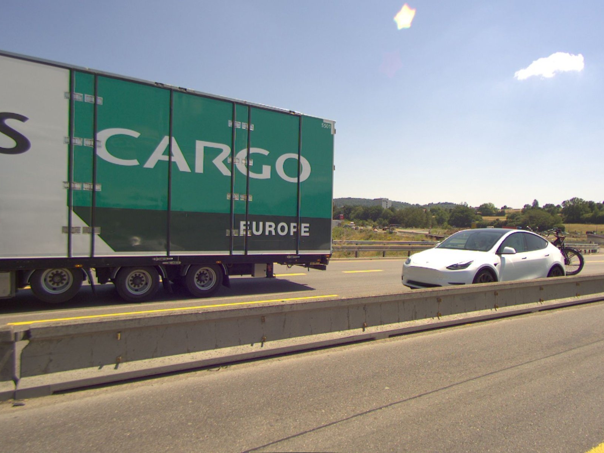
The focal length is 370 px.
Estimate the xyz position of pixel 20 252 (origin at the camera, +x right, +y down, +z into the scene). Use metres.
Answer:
(-4.65, 0.41, 6.13)

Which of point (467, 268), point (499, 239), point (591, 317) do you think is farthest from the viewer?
point (499, 239)

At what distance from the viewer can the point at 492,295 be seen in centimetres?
662

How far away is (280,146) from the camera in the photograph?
8594mm

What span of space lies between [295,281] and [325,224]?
5.14 feet

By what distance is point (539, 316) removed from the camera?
21.3 feet

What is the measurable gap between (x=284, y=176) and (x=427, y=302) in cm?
437

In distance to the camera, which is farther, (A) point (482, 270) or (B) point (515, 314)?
(A) point (482, 270)

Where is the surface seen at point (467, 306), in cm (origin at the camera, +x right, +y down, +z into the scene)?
(276, 128, 622)

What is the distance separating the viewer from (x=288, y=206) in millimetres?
8759

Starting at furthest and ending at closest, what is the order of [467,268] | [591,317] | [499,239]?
[499,239] → [467,268] → [591,317]

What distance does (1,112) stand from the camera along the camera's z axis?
6.00 metres

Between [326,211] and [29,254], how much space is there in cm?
611

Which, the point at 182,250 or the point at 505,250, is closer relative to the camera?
the point at 182,250

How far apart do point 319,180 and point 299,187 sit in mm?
620

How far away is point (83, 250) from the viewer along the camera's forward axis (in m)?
6.60

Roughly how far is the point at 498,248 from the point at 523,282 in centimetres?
144

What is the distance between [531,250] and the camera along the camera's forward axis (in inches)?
354

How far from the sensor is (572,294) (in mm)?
8071

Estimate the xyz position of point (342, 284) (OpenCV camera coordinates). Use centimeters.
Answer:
(106, 145, 968)

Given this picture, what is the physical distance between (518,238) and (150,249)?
8.52 m

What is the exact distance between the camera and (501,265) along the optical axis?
27.0 feet

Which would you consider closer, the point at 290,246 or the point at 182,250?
the point at 182,250
